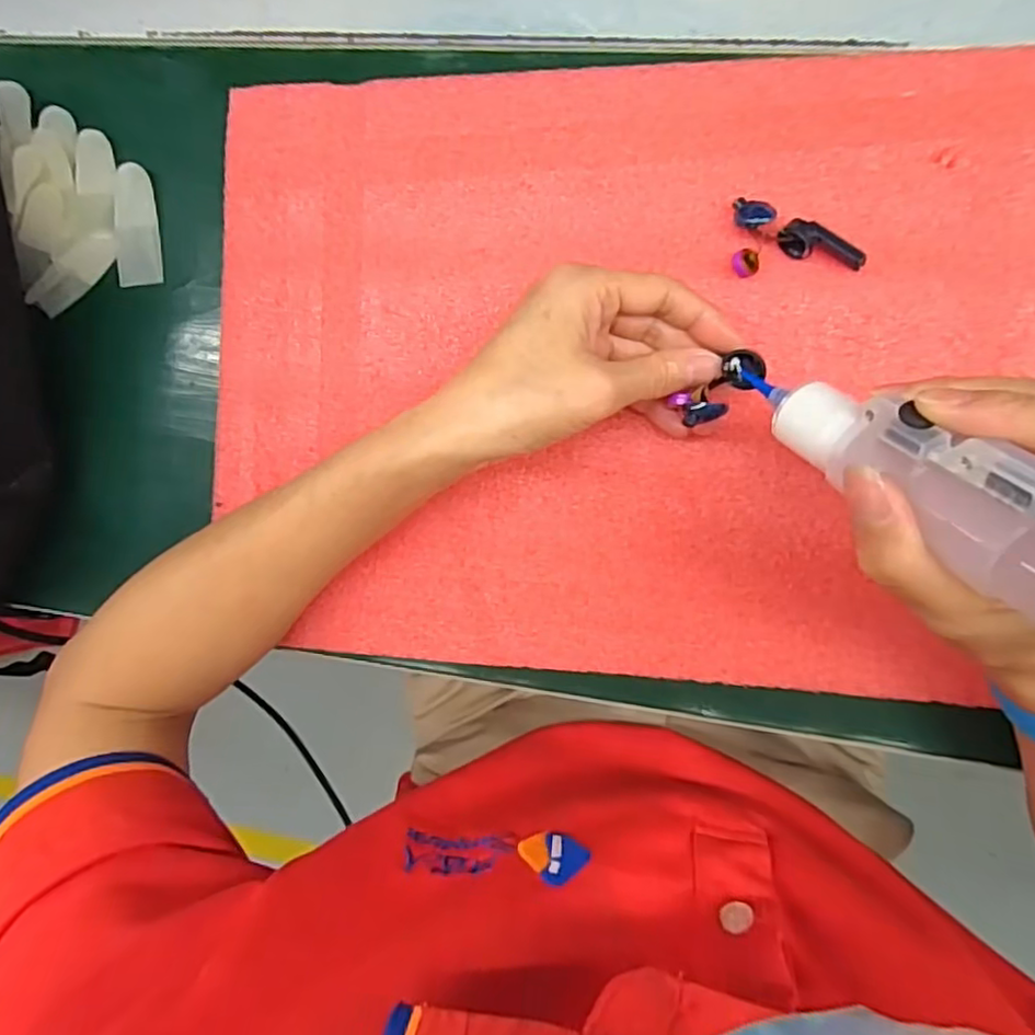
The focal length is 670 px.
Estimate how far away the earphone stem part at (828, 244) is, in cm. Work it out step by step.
Opposite edges: (775, 238), (866, 255)
Actual size ≈ 3.8 cm
Apparent size = sqrt((866 - 775)^2 + (255 - 238)^2) = 93 px
Depth = focal length * actual size / apparent size = 670 * 3.8 / 93 = 27.4 cm
